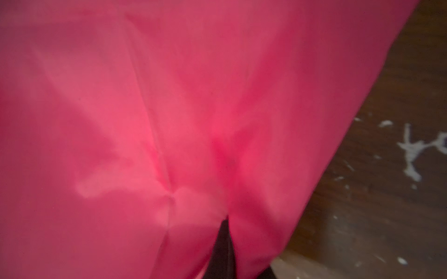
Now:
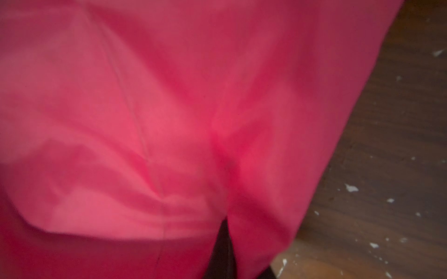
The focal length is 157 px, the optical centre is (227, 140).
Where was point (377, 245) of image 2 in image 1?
out of view
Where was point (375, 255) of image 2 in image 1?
out of view
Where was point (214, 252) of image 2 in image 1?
on the gripper
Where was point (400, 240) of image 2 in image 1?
out of view
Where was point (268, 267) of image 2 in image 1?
on the gripper
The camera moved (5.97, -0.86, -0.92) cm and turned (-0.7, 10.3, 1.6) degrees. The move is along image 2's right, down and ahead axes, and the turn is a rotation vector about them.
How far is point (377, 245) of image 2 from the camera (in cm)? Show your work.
Same point in image 1: out of view, so can't triangulate
Depth by eye ≈ 9.9 cm
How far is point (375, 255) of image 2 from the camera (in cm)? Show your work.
Same point in image 1: out of view, so can't triangulate
Depth by eye ≈ 9.9 cm
